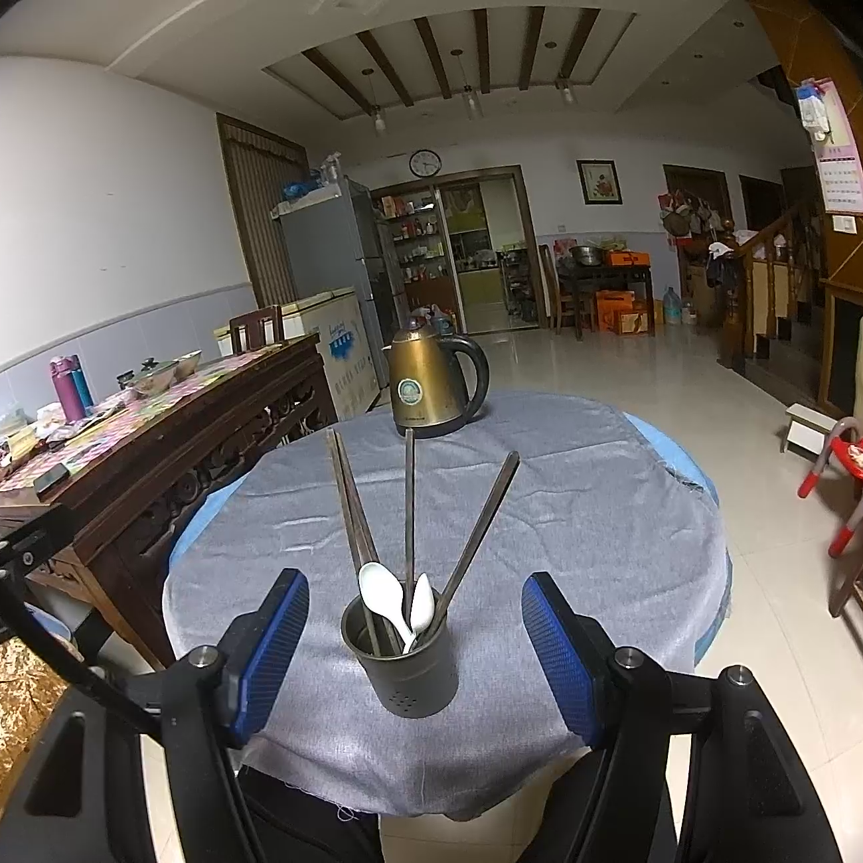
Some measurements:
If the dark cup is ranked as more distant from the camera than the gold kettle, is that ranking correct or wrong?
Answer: wrong
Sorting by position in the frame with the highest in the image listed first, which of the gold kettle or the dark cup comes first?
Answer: the gold kettle
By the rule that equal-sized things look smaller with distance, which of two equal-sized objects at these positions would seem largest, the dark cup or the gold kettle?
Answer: the dark cup
